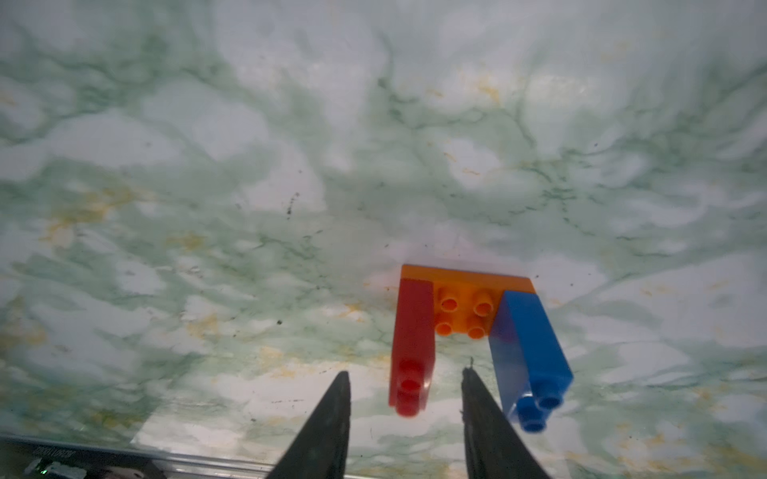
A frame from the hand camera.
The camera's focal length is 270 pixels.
If the arm swaps the places of the upright red plastic brick at 412,332 and the blue plastic brick at 528,344, which way does the blue plastic brick at 528,344 travel in the image, left or right?
left
If tape were laid horizontally from the left edge of the picture, which would it reach only using more tape, the blue plastic brick at 528,344 or the upright red plastic brick at 412,332?
the blue plastic brick
